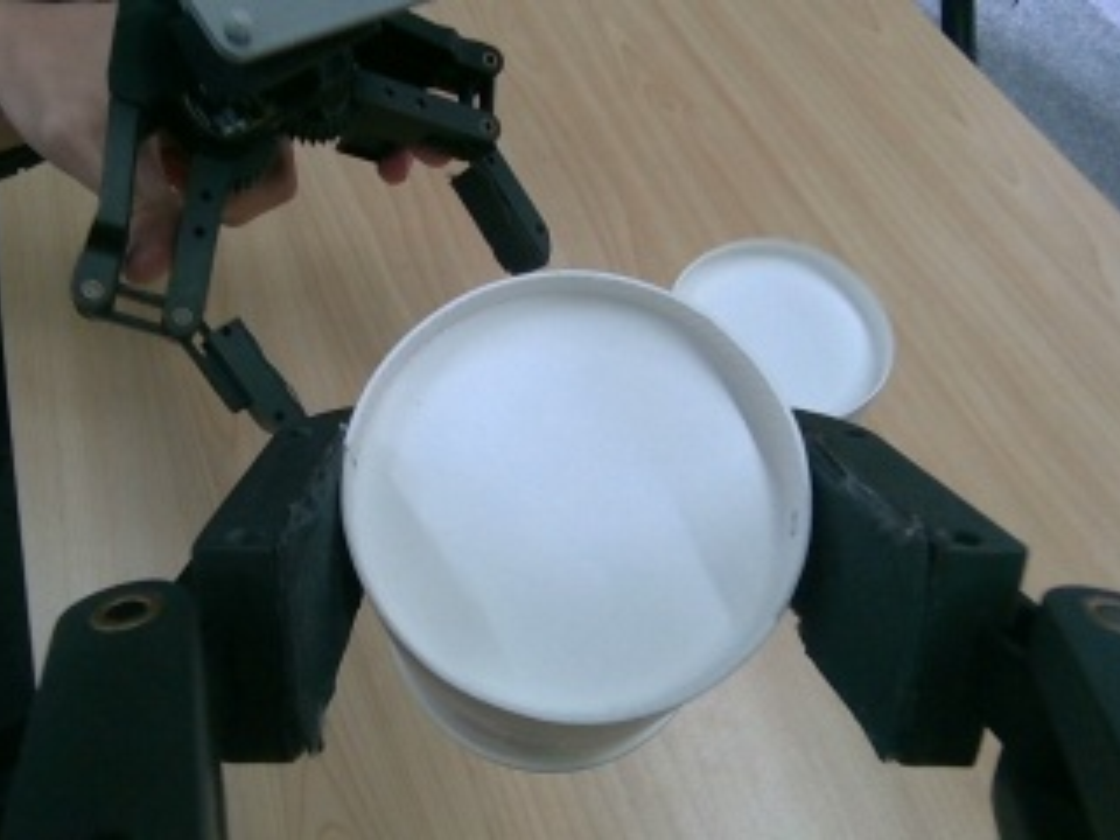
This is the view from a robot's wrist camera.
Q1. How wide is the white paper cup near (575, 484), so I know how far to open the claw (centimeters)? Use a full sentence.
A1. The true width of the white paper cup near (575, 484) is 5.0 centimeters.

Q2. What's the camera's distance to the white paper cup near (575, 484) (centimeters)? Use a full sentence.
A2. The distance from the camera to the white paper cup near (575, 484) comes out to 8.5 centimeters.

